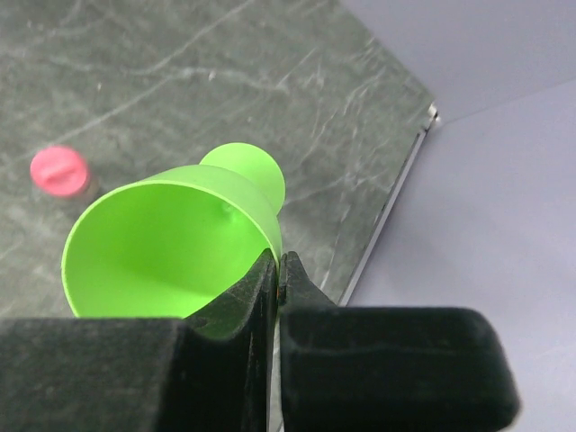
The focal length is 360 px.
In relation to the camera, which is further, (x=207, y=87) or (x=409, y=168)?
(x=409, y=168)

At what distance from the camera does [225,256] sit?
0.201 meters

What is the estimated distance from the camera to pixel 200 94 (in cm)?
47.7

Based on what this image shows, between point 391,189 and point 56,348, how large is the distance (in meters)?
0.610

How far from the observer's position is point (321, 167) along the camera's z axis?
0.553 metres

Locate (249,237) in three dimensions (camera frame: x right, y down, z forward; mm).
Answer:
(-26, 14, 208)

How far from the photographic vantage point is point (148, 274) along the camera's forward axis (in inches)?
6.74

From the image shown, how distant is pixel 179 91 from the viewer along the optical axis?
46.6cm

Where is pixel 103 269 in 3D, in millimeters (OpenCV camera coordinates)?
(-81, 24, 148)

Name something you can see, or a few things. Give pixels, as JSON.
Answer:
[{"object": "green glass", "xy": [171, 243]}]

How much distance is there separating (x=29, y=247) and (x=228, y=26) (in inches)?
14.91

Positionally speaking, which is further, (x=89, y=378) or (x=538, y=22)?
(x=538, y=22)

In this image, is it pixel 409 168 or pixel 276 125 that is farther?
pixel 409 168

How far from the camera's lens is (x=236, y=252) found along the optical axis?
0.670 ft

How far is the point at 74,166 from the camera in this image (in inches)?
11.73

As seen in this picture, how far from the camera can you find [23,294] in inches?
15.03

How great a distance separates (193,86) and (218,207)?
32.4 centimetres

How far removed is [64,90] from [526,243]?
1.851 ft
